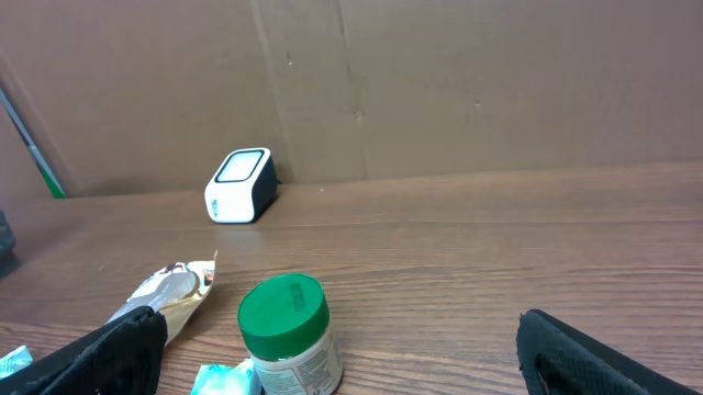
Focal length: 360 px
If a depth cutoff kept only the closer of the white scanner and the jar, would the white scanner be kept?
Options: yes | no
no
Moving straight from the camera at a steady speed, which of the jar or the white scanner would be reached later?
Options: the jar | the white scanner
the white scanner
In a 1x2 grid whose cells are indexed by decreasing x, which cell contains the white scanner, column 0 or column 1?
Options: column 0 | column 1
column 1
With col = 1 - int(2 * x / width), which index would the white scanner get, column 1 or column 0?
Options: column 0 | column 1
column 1
